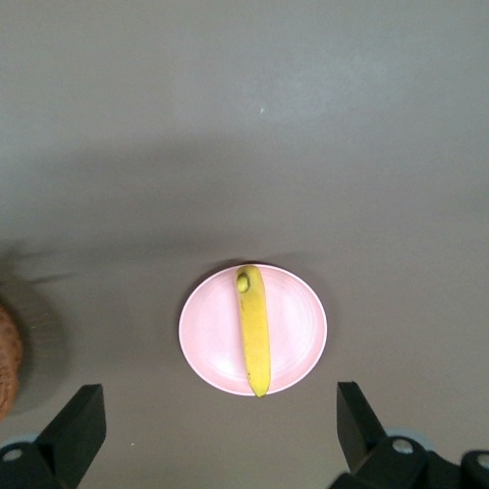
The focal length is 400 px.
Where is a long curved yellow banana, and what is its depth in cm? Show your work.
Position in the image: (250, 284)
Edges: (242, 332), (267, 329)
Size in the image = sqrt((267 - 242)^2 + (332 - 329)^2) = 25 px
Real size ≈ 3.3 cm
Depth = focal length * real size / size in the image = 400 * 3.3 / 25 = 52.8 cm
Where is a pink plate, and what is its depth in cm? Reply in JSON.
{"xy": [209, 325], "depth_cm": 54.5}
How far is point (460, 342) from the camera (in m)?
0.568
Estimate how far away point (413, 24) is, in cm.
44.9
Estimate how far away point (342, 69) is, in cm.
46.2
